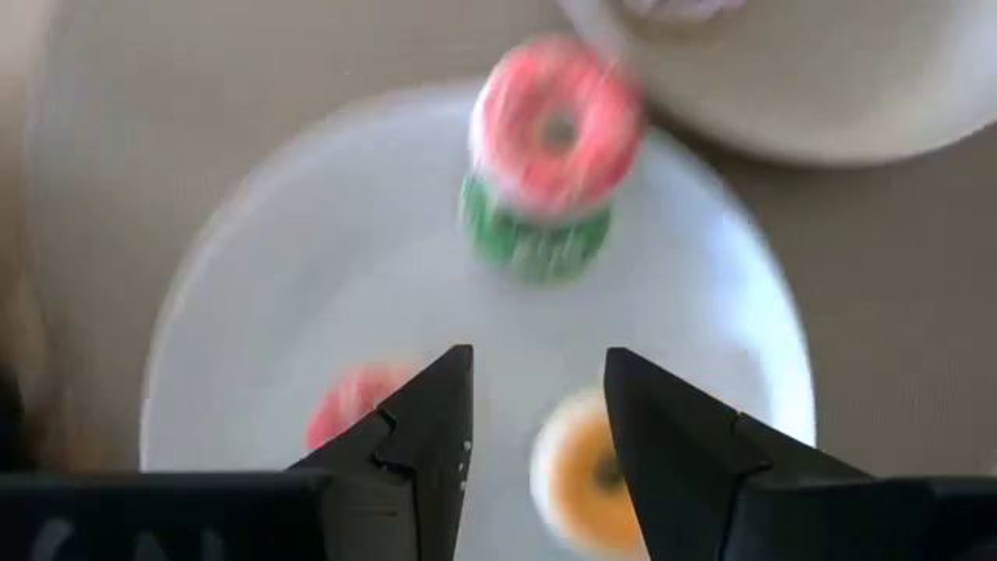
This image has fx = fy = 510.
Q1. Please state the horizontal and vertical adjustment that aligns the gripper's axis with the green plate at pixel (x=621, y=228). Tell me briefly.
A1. I don't see a green plate.

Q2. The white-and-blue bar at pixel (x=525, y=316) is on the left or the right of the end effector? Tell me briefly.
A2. I can't find the white-and-blue bar in this picture.

